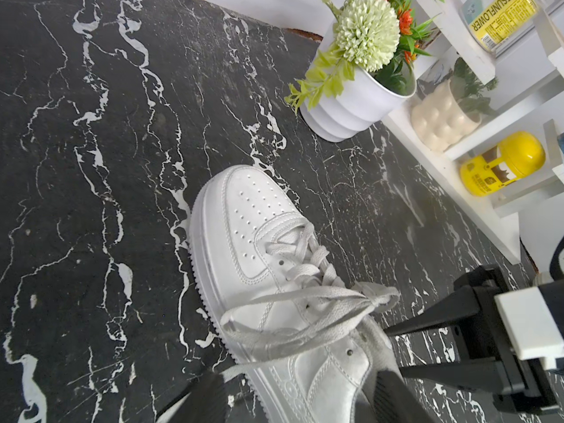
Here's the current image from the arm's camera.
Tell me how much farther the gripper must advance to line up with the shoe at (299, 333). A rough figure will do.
It's 9 centimetres.

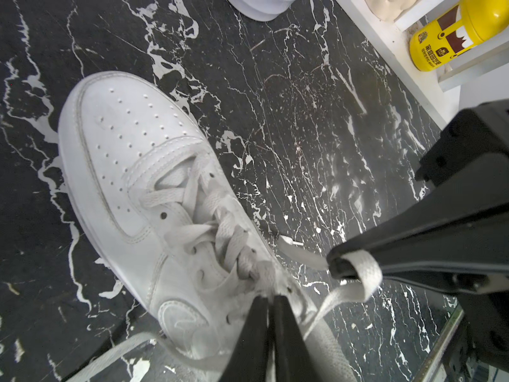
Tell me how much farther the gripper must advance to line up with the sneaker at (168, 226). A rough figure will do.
It's 4 centimetres.

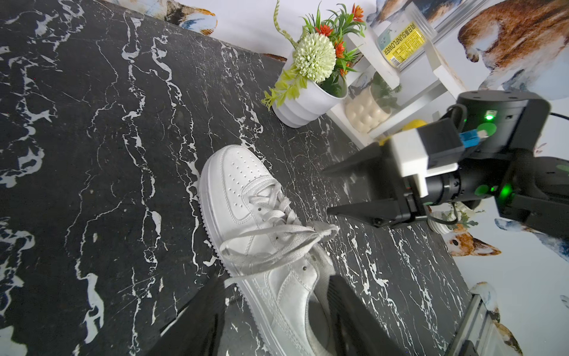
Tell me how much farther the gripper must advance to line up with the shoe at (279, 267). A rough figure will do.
It's 8 centimetres.

